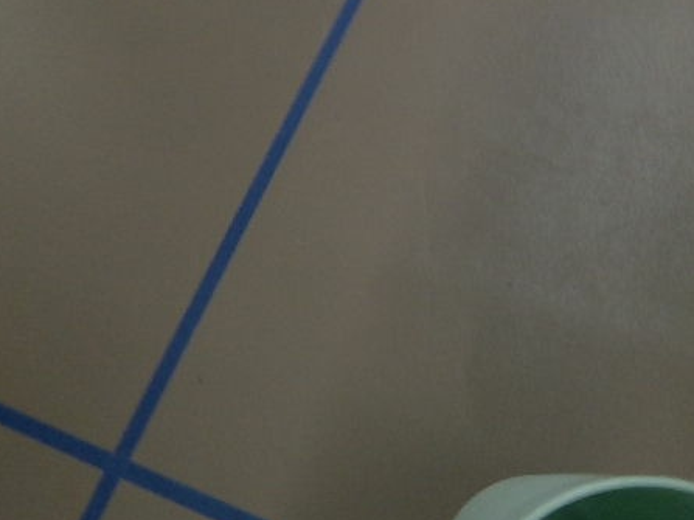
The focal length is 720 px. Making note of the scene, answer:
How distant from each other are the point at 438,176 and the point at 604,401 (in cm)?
15.3

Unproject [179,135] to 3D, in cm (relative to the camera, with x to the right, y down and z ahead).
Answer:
(-10.3, -7.7, 44.8)

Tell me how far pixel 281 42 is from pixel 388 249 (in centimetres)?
15.7

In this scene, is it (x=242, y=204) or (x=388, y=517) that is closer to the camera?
(x=388, y=517)

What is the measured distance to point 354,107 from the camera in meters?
0.434

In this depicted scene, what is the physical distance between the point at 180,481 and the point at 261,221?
0.489 feet

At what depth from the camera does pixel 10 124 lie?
1.547 ft

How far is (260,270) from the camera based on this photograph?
41.2 centimetres

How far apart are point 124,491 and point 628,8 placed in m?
0.399

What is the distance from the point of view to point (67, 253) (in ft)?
1.427

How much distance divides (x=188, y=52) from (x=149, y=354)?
0.645 ft

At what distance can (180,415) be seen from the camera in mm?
393

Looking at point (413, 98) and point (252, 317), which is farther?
point (413, 98)

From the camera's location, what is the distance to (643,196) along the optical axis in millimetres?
387

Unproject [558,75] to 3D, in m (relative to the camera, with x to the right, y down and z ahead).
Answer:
(0.126, -0.110, 0.419)

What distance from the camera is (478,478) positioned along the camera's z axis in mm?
358

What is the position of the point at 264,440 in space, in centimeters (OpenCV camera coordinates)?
(-4.3, 9.5, 38.1)

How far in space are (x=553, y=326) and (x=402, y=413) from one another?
0.301ft

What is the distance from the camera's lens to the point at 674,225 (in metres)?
0.379

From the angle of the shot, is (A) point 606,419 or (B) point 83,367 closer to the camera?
(A) point 606,419

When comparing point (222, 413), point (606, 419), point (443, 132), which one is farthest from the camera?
point (443, 132)

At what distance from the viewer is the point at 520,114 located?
41.5 centimetres

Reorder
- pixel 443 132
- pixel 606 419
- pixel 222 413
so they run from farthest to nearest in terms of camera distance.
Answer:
pixel 443 132, pixel 222 413, pixel 606 419
